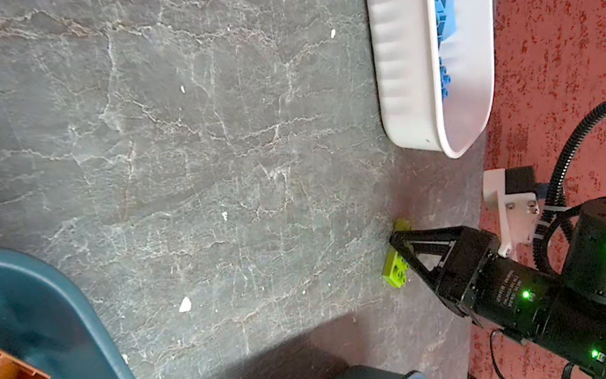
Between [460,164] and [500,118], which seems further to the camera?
[500,118]

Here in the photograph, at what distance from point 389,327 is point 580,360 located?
18.4cm

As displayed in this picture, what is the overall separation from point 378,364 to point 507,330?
138 mm

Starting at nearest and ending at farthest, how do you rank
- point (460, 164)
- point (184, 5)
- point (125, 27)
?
1. point (125, 27)
2. point (184, 5)
3. point (460, 164)

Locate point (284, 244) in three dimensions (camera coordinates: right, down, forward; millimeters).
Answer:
(-16, 40, 354)

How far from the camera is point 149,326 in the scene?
0.255m

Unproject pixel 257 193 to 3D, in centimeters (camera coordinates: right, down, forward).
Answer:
(-3.4, 0.3, 32.7)

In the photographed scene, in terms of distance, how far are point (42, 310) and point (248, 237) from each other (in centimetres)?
16.7

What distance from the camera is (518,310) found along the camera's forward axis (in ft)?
1.335

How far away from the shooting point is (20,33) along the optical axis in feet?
0.638

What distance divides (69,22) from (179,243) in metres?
0.124

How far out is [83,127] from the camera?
0.719 feet

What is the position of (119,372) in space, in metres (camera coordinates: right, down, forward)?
(-0.070, 0.065, 0.165)

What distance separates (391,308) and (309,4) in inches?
12.28

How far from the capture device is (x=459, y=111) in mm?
534

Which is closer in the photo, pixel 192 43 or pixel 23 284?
pixel 23 284

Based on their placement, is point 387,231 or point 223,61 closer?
point 223,61

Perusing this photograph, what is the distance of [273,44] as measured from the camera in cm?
33.3

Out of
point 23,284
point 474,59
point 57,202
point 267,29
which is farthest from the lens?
point 474,59

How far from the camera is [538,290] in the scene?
1.332 feet

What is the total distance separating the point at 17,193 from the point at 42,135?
0.089 feet

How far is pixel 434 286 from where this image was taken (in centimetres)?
44.7

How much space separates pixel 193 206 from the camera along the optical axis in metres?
0.278
